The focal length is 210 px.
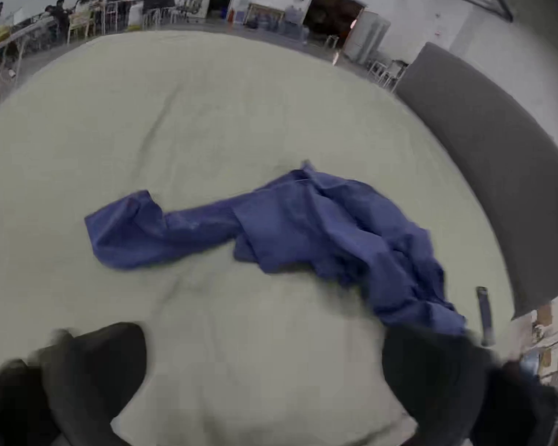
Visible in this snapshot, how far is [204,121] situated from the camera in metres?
0.313

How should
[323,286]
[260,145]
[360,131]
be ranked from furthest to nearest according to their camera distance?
[360,131], [260,145], [323,286]

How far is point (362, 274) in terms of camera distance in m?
0.217

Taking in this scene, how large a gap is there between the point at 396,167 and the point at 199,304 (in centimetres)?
50.5

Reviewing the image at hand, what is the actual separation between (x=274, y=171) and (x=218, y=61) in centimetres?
50.0

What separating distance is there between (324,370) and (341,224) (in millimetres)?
155

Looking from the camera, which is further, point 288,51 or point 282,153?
point 288,51

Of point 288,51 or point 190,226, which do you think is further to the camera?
point 288,51

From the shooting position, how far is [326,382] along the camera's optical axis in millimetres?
168

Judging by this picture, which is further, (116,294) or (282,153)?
(282,153)

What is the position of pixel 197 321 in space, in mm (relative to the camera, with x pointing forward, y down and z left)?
(166, 90, 73)

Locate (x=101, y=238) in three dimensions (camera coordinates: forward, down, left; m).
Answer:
(0.153, 0.015, 0.172)

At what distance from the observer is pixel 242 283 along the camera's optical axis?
200mm

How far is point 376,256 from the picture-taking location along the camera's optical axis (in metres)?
0.199

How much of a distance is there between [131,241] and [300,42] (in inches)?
242.50

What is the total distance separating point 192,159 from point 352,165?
0.944ft

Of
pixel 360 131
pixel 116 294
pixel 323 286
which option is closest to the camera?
pixel 116 294

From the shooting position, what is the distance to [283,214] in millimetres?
229

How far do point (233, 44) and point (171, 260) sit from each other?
94.7 cm

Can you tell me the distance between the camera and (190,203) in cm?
22.7

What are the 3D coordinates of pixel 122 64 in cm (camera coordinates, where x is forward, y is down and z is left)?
(37.2, -47.4, 45.0)

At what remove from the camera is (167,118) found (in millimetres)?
292

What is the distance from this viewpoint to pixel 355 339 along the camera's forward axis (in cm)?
20.2
